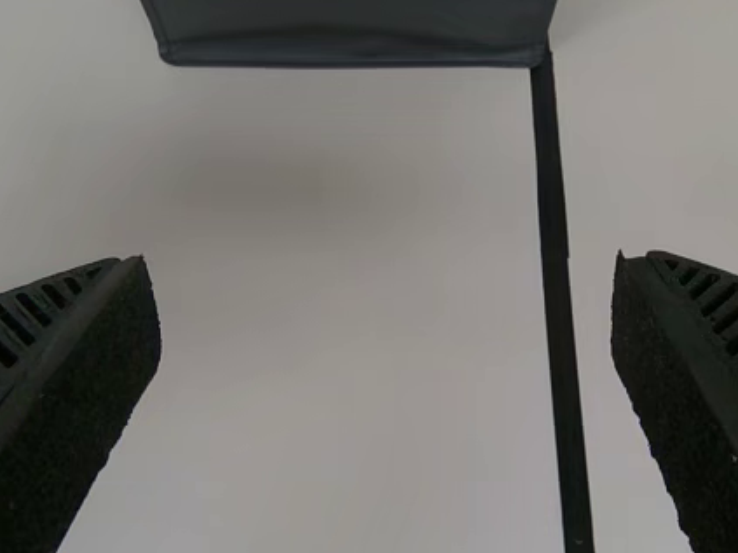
Question: Is pixel x=353, y=60 nearer than 10in to the camera or not? Answer yes or no.
Answer: no

Question: Which object lies further away from the lens, pixel x=356, y=447 or pixel x=109, y=161?
Answer: pixel x=109, y=161

Question: Do you think pixel x=156, y=126 or pixel x=536, y=443 is closer to the camera?
Answer: pixel x=536, y=443

